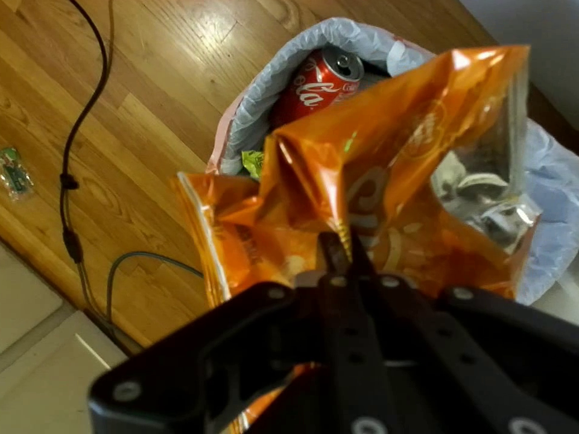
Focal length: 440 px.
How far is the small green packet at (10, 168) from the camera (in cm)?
112.5
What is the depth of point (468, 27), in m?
0.82
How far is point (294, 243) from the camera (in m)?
0.16
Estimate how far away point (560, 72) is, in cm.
65.8
